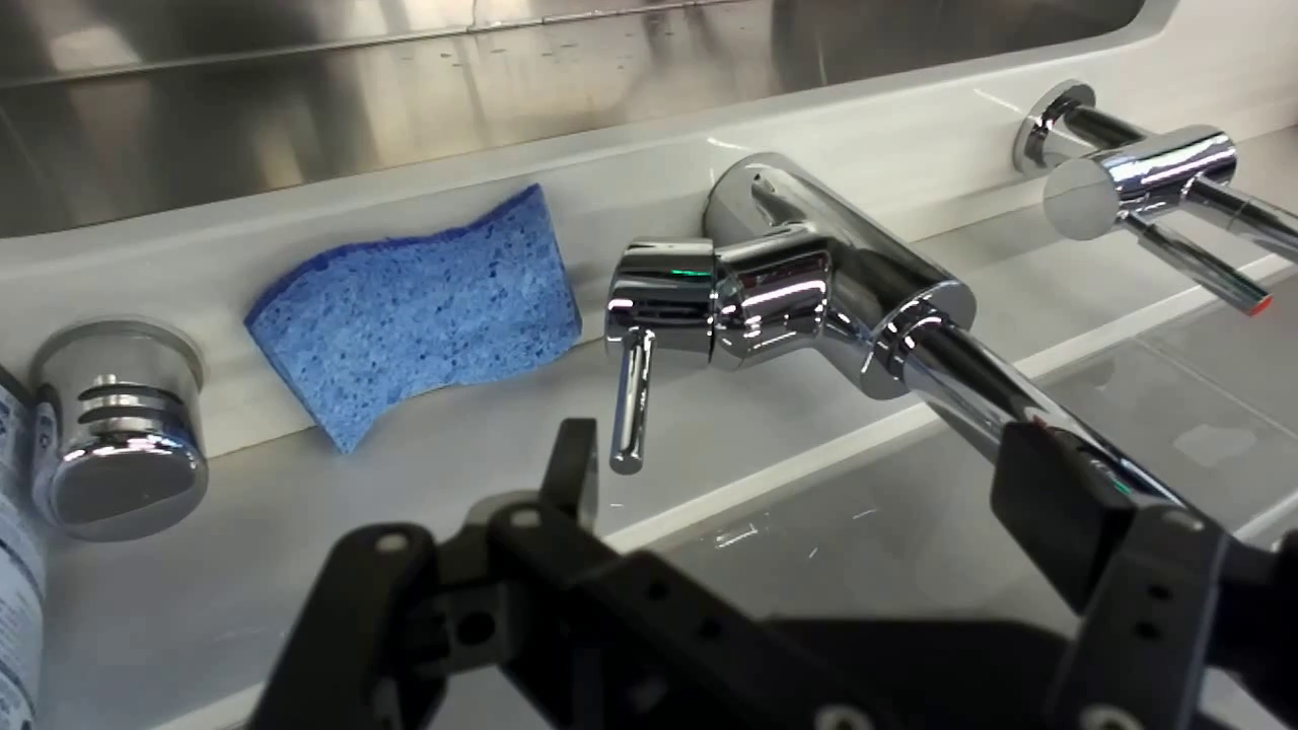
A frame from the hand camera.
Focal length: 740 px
[request] Which one is closer up, the blue sponge seen at (421, 309) or the chrome cap seen at (121, 431)?
[reply] The chrome cap
[request] How much length does the chrome cap seen at (121, 431) have in cm?
[reply] 6.8 centimeters
